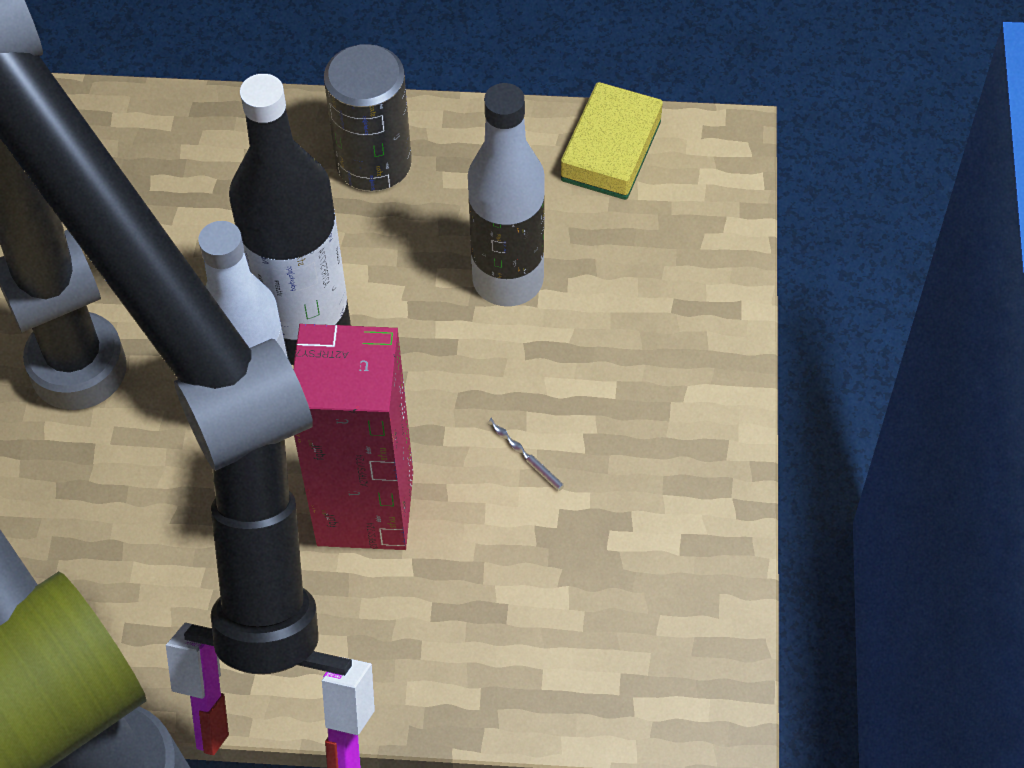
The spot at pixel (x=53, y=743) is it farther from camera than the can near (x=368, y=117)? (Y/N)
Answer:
N
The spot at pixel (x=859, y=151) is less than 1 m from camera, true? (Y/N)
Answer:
N
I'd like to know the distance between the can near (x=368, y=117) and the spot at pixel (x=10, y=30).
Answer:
about 0.55 m
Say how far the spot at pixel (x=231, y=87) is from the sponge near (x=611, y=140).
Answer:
about 0.35 m
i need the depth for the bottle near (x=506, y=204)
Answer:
about 1.51 m
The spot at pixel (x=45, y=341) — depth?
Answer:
about 1.52 m
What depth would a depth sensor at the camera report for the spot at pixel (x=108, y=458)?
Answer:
about 1.56 m
